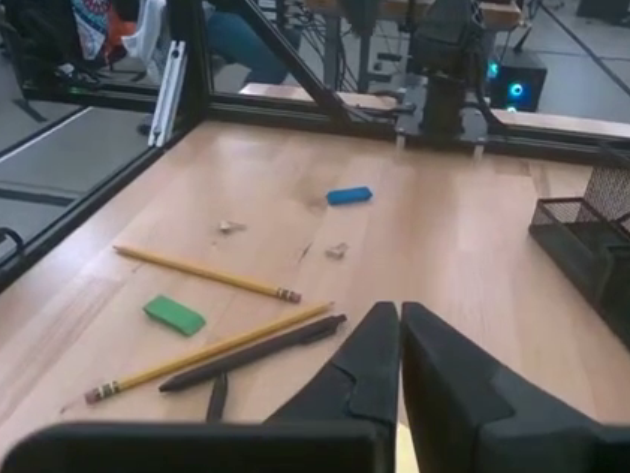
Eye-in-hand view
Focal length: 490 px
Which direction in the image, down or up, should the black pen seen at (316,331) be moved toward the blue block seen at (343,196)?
Up.

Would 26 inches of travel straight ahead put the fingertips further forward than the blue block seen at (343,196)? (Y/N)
Y.

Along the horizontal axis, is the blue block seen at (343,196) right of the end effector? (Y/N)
N.

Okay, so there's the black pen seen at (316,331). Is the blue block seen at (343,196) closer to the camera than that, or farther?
Farther.

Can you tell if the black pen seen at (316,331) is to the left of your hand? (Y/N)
Y.

